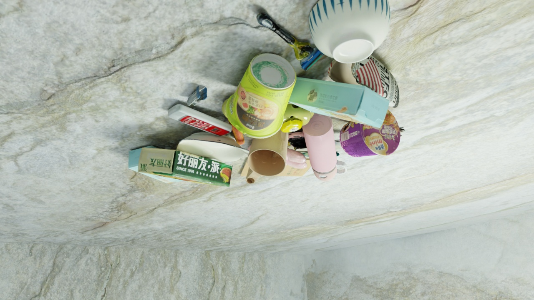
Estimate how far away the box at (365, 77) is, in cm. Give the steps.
Edges: (330, 63), (399, 95)
Physical size across the view ~ 13.5 cm
Size in pixels = sqrt((399 - 330)**2 + (95 - 63)**2) = 76 px
Focal length ~ 380 px
Distance = focal length * physical size / size in pixels = 380 * 13.5 / 76 = 67.5 cm
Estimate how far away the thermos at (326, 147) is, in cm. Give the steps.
Edges: (313, 114), (331, 179)
Physical size across the view ~ 15.5 cm
Size in pixels = sqrt((331 - 313)**2 + (179 - 114)**2) = 67 px
Distance = focal length * physical size / size in pixels = 380 * 15.5 / 67 = 87.9 cm
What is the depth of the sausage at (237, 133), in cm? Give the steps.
Edges: (232, 124), (242, 144)
Physical size across the view ~ 5.2 cm
Size in pixels = sqrt((242 - 232)**2 + (144 - 124)**2) = 22 px
Distance = focal length * physical size / size in pixels = 380 * 5.2 / 22 = 89.8 cm
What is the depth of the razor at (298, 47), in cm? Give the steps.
Edges: (260, 12), (313, 65)
Physical size across the view ~ 11.5 cm
Size in pixels = sqrt((313 - 260)**2 + (65 - 12)**2) = 75 px
Distance = focal length * physical size / size in pixels = 380 * 11.5 / 75 = 58.3 cm
